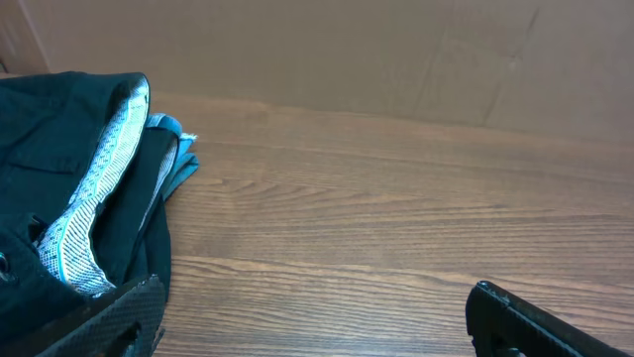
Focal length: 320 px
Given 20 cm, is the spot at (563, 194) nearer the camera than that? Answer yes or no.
No
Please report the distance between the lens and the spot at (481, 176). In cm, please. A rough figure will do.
48 cm
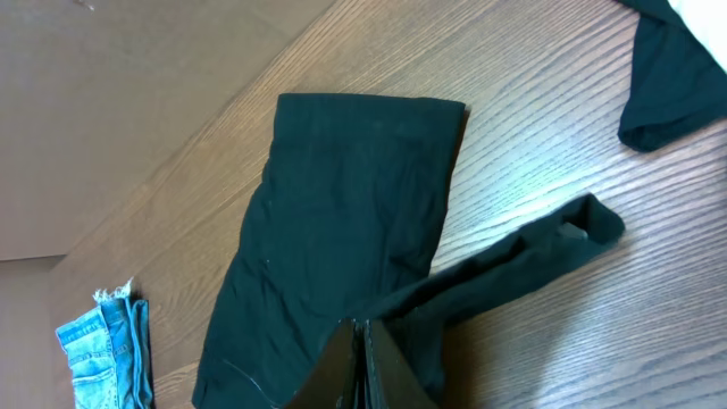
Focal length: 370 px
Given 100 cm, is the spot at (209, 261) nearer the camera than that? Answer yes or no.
Yes
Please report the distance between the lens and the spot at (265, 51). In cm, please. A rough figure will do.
56 cm
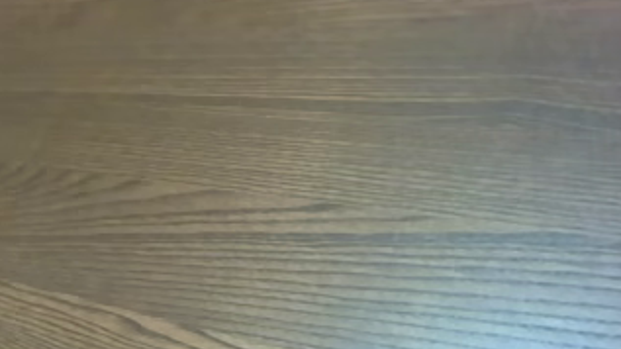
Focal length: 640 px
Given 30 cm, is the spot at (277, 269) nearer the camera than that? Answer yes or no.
No
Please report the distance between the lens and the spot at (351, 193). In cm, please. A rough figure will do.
51 cm
